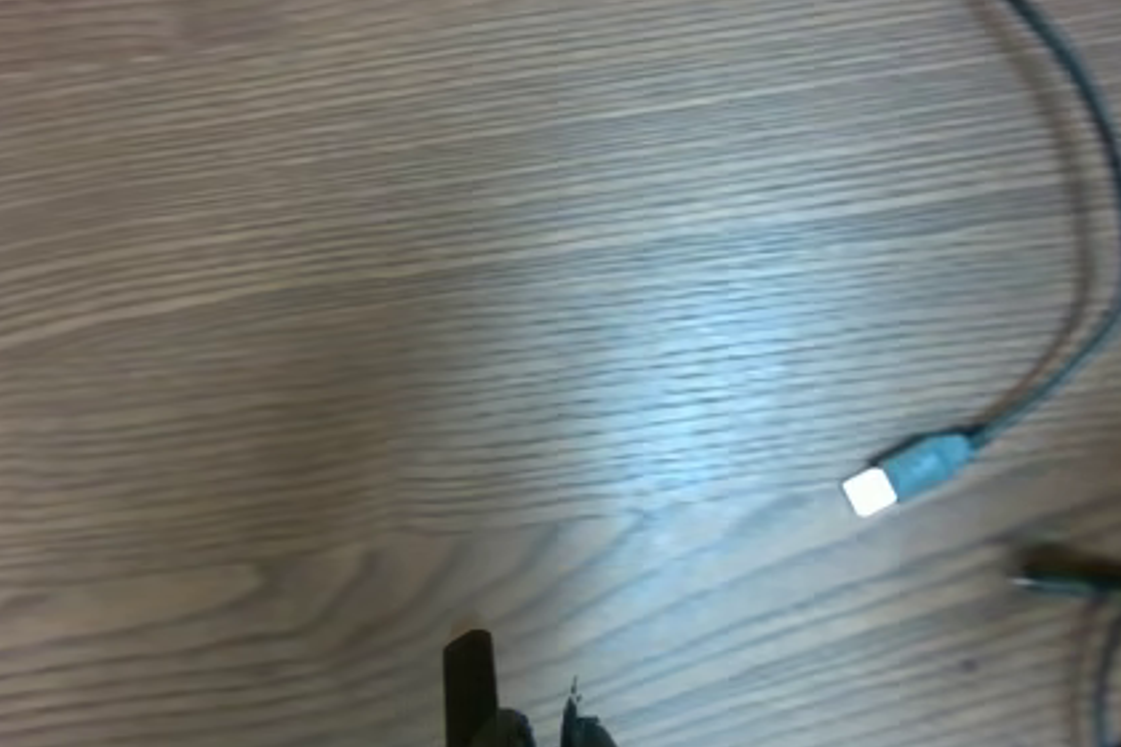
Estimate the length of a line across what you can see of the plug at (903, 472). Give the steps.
Real span ~ 4.6 cm
Edge pixels: (849, 500), (970, 439)
Span in the image = sqrt((970 - 849)**2 + (500 - 439)**2) = 136 px
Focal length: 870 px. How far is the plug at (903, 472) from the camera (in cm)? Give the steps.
Depth = focal length * real span / span in the image = 870 * 4.6 / 136 = 29.4 cm
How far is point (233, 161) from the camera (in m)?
0.29
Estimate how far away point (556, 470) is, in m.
0.29
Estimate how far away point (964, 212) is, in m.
0.29
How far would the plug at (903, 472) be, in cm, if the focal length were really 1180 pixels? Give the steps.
Depth = focal length * real span / span in the image = 1180 * 4.6 / 136 = 39.9 cm
